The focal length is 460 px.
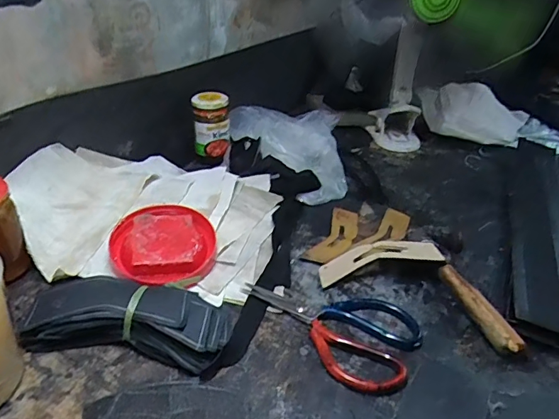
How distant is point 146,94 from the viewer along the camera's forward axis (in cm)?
69.0

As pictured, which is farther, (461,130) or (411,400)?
(461,130)

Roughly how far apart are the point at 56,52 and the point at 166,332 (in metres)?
0.385

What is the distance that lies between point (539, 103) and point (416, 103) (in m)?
0.307

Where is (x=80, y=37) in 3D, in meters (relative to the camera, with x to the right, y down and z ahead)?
(-0.258, -0.223, 0.592)

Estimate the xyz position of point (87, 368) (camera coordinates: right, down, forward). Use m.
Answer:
(-0.179, 0.149, 0.428)

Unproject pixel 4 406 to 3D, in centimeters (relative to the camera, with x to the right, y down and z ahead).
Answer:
(-23.5, 16.8, 39.0)

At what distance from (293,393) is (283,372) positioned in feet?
0.076

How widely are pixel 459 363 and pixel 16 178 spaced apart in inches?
21.94

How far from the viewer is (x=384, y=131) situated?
0.909m

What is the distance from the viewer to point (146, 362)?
1.432 feet

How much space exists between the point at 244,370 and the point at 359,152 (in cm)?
52.3

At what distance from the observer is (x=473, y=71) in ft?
3.110

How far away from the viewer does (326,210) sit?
677 mm

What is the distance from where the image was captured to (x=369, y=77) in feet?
3.185

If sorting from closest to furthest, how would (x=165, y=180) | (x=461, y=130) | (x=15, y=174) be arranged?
(x=15, y=174)
(x=165, y=180)
(x=461, y=130)

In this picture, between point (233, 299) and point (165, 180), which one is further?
point (165, 180)

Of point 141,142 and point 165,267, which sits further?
point 141,142

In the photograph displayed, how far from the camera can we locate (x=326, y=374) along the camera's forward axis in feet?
1.425

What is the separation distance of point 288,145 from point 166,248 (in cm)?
34.2

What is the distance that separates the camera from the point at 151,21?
0.669m

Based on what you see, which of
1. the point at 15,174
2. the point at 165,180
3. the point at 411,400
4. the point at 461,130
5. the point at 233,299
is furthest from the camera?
the point at 461,130

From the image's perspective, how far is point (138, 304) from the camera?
450mm
